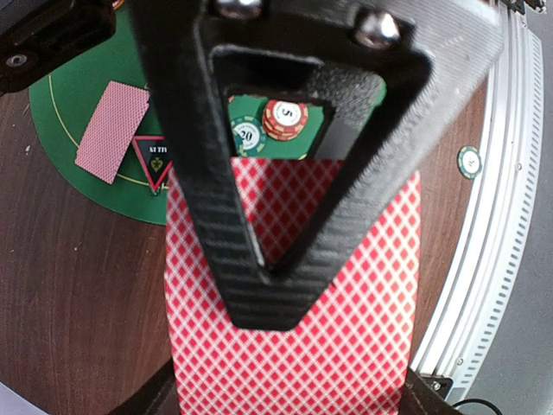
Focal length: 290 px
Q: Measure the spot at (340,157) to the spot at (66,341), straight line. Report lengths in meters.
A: 0.369
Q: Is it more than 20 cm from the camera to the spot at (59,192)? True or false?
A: True.
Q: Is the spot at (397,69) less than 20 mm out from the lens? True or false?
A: False.
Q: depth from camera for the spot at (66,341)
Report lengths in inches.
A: 10.3
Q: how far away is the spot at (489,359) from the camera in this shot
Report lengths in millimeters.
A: 311
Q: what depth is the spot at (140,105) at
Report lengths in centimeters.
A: 25.1
